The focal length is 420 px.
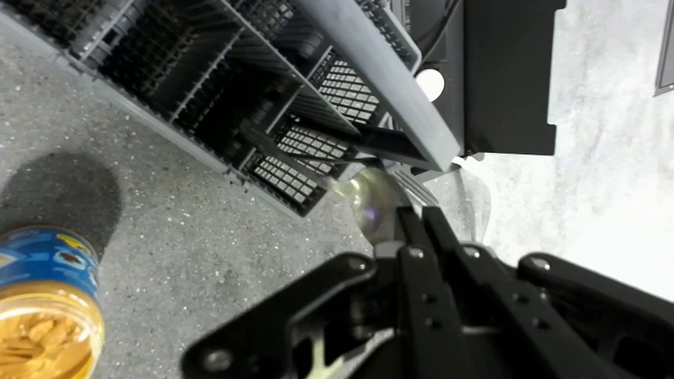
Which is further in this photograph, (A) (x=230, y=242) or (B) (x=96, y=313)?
(A) (x=230, y=242)

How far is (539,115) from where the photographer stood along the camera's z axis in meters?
0.49

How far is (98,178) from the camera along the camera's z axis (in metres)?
0.33

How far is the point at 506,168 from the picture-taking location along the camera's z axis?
24.25 inches

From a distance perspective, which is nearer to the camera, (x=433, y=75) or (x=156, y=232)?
(x=156, y=232)

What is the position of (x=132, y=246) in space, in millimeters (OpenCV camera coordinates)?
(-175, 49, 363)

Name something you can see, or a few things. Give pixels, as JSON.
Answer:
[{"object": "silvery spoon", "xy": [371, 201]}]

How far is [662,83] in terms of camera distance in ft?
2.67

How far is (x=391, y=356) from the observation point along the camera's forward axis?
0.09 meters

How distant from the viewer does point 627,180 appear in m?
0.85

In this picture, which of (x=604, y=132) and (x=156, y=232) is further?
(x=604, y=132)

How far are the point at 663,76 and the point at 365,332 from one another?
3.172 feet

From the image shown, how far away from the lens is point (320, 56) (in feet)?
0.89

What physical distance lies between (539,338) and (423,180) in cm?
45.1

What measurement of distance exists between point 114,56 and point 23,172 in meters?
0.11

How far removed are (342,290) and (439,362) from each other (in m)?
0.04

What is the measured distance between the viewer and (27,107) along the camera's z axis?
0.30 metres

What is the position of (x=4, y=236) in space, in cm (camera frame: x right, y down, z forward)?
(-23.2, 3.3, 29.6)
